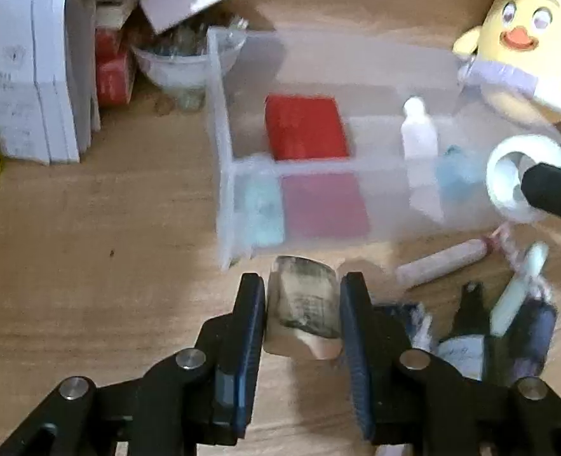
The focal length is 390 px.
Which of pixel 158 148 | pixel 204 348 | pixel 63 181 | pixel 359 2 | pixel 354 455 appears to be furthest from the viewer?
pixel 359 2

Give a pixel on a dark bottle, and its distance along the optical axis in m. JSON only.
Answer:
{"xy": [464, 341], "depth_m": 0.167}

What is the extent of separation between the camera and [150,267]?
0.221 metres

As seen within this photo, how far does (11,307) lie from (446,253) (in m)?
0.273

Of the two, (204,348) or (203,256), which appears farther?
(203,256)

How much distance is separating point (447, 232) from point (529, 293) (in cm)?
7.6

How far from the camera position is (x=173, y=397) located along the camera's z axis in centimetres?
6.9

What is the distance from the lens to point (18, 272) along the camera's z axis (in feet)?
0.661

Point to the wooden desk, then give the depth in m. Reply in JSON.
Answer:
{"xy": [18, 284], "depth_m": 0.196}

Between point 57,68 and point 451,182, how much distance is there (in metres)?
0.255

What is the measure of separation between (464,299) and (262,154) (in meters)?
0.164

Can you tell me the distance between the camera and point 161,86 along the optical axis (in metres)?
0.320

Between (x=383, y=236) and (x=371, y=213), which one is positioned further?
(x=383, y=236)

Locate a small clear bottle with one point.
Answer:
(305, 307)

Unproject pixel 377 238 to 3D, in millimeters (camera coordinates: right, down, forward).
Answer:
(62, 7, 247)

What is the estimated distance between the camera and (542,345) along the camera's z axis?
0.179m

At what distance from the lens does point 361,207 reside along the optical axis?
21.5 cm

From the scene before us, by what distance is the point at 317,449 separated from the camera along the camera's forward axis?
0.164 metres

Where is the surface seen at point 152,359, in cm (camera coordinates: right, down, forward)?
(-6.5, 6.8, 18.5)

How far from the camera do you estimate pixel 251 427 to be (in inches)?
6.65
